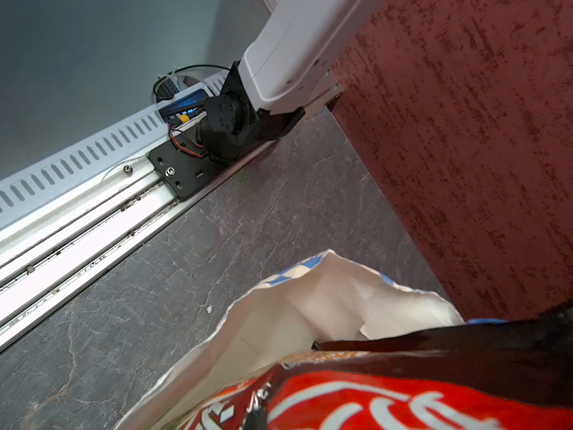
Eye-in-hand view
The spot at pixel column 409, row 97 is 10.2 cm above the tabletop.
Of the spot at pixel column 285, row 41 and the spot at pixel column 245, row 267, the spot at pixel column 285, row 41 is higher.
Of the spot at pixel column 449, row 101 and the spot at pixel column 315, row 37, the spot at pixel column 315, row 37 is higher.
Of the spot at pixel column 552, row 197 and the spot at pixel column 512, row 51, the spot at pixel column 552, row 197 is lower.
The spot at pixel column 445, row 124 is 13.1 cm above the tabletop.
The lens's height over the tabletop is 38.5 cm.
